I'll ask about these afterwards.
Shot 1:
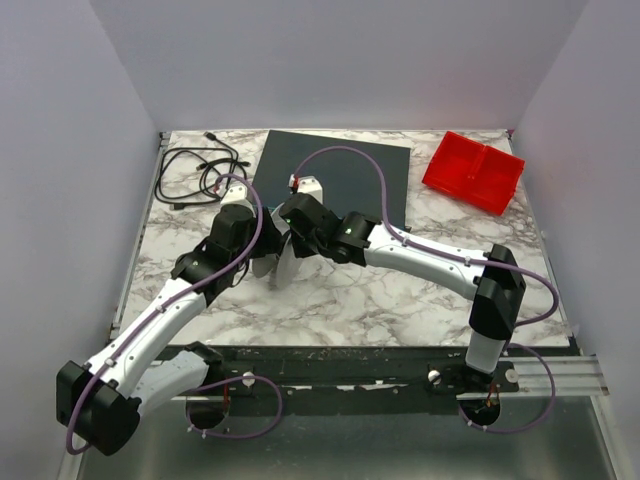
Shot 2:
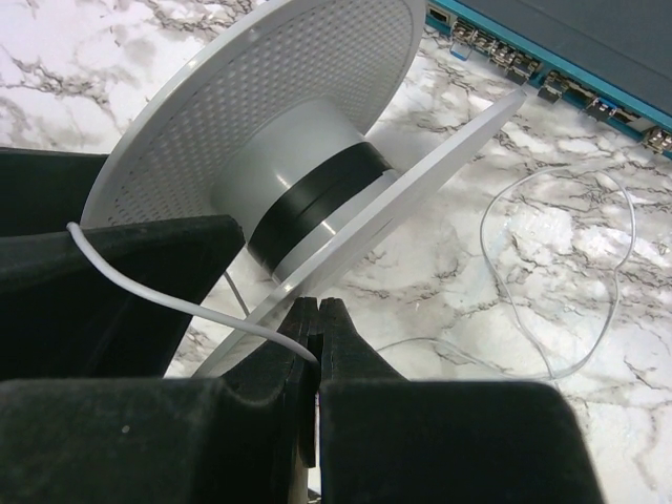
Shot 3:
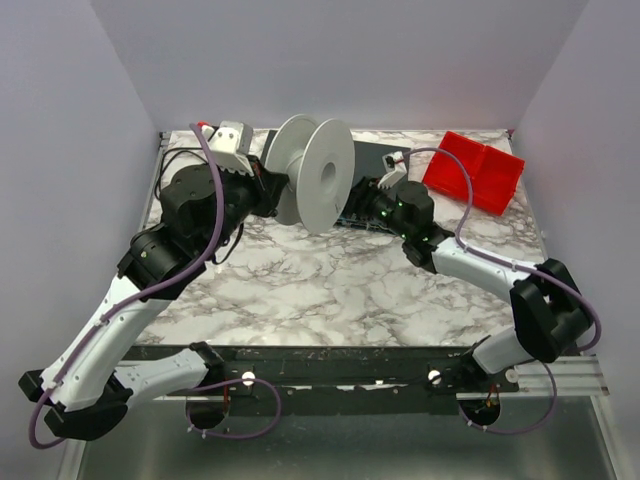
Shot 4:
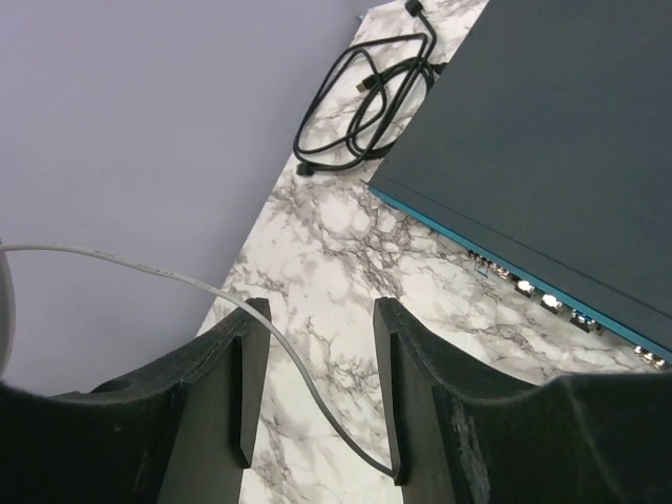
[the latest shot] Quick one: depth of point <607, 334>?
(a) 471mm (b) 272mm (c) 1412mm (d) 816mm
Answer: b
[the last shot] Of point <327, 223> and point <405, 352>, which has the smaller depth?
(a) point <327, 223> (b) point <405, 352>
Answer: b
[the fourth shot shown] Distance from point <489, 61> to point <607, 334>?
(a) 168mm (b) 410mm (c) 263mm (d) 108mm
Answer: c
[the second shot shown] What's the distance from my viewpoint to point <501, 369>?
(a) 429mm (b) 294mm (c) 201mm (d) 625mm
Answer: b
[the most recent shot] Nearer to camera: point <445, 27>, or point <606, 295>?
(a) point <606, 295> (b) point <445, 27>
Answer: a
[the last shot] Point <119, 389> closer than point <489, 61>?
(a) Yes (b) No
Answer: a
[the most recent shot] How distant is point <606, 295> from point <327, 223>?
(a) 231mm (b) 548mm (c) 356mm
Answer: c
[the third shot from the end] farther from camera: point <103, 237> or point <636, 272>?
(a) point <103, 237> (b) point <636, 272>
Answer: b
